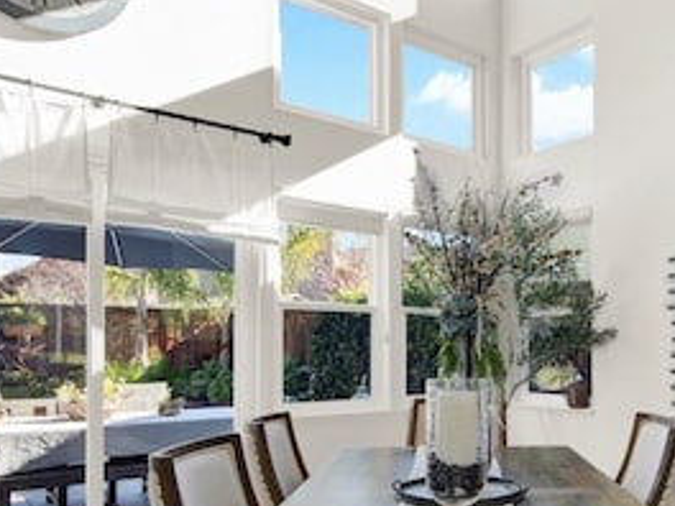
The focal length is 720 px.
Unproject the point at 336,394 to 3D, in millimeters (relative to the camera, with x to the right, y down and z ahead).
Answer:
(17, 1005, 5022)

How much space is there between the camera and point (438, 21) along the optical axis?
232 inches

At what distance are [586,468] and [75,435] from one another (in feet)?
9.44

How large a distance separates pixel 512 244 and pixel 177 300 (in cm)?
229

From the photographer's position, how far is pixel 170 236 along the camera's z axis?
4.48 m

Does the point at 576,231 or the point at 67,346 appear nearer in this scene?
the point at 67,346

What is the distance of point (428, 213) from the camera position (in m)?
5.50

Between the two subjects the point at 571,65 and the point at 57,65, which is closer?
the point at 57,65

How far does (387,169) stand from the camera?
5418 mm

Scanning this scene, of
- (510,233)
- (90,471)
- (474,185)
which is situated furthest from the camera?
(474,185)

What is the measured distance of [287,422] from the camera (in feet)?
9.82

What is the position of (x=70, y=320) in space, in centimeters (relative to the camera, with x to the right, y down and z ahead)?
(-138, 40, 418)

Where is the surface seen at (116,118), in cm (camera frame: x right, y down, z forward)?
(-112, -68, 426)

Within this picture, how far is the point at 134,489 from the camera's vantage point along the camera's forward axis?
4308 mm

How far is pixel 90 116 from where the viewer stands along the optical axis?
419 cm

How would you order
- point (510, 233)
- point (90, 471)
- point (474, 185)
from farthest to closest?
1. point (474, 185)
2. point (510, 233)
3. point (90, 471)

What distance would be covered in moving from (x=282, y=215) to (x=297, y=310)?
2.06 ft

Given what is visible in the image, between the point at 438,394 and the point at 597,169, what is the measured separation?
12.2 ft

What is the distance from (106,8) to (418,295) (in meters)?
2.63

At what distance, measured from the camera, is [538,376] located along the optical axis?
213 inches

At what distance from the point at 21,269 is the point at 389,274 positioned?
233 cm

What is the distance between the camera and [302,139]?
5016 mm

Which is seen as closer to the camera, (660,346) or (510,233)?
(660,346)
